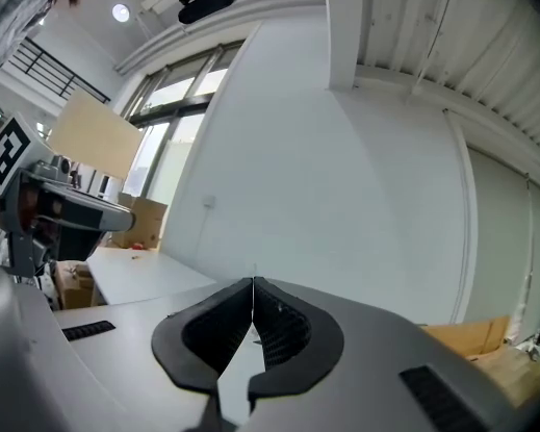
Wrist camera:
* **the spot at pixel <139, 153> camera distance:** 194.2 centimetres
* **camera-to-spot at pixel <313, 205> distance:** 95.1 centimetres
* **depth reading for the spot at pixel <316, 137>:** 101.0 centimetres
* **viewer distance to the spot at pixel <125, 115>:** 255.5 centimetres
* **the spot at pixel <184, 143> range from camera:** 173.1 centimetres
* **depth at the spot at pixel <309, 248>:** 91.9 centimetres
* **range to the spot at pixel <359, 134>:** 94.5 centimetres
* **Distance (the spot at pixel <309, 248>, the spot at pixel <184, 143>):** 193.0 centimetres
